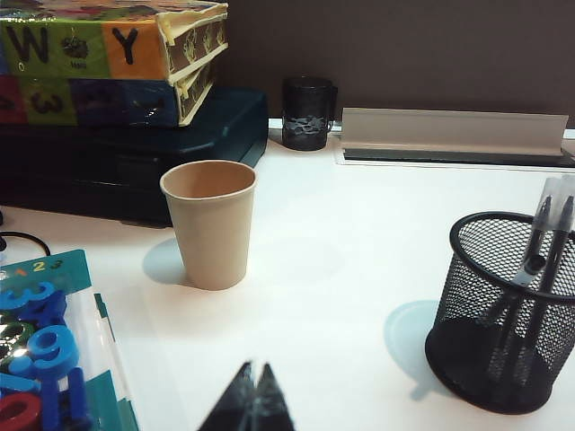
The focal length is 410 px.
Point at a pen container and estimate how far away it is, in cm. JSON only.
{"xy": [499, 341], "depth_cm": 23.7}
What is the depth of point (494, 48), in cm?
64.7
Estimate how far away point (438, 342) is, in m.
0.278
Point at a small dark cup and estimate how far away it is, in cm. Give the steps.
Position in the image: (310, 96)
Endpoints: (309, 150), (310, 77)
Span in pixels = √((310 - 309)² + (150 - 77)²) = 73 px
Real span ≈ 11.2 cm
Distance from the camera = focal length × real span / span in pixels = 410 × 11.2 / 73 = 62.9 cm
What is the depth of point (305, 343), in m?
0.301
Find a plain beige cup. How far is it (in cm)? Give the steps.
Position in the image: (218, 247)
Endpoints: (207, 160), (207, 289)
Span in pixels = 289 - 160 = 129 px
Real span ≈ 11.1 cm
Distance from the camera = focal length × real span / span in pixels = 410 × 11.1 / 129 = 35.3 cm
